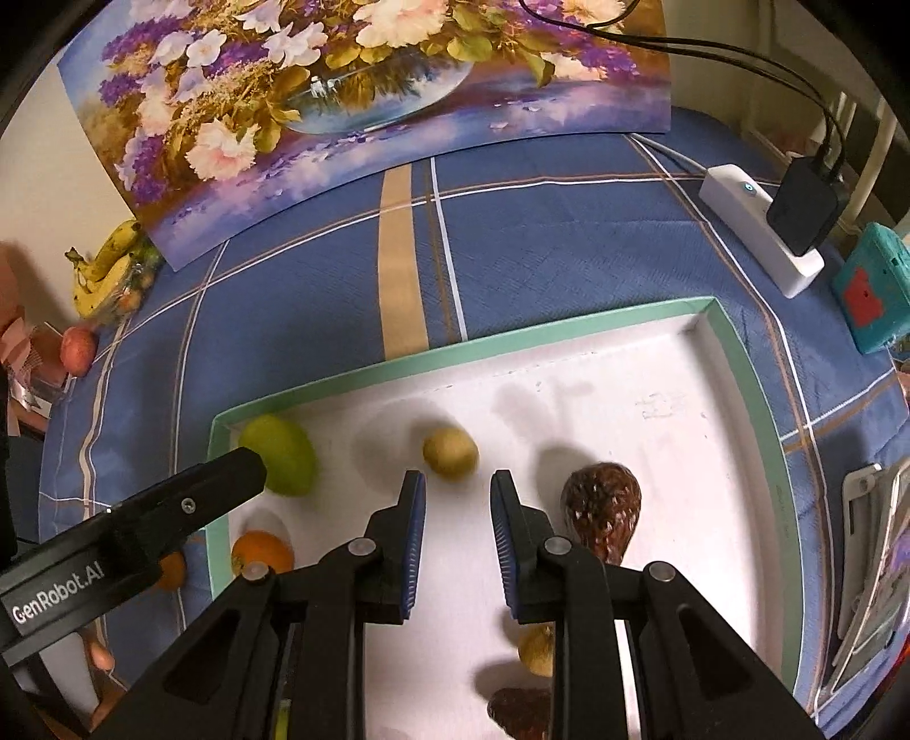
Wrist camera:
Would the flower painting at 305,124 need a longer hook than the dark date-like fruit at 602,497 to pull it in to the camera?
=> Yes
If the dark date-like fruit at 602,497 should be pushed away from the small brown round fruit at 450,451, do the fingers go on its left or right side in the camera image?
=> Left
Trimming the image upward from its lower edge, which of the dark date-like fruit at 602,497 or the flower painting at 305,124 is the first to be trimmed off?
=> The dark date-like fruit
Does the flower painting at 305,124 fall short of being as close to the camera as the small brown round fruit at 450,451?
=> Yes
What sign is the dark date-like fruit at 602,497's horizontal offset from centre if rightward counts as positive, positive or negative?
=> Positive
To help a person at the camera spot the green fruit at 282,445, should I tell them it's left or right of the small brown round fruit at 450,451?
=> Left
